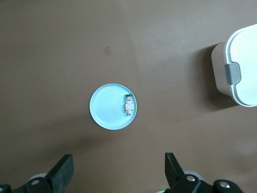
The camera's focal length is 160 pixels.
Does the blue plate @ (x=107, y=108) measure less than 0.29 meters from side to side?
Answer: Yep
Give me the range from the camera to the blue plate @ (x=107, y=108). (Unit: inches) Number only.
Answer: 24.6
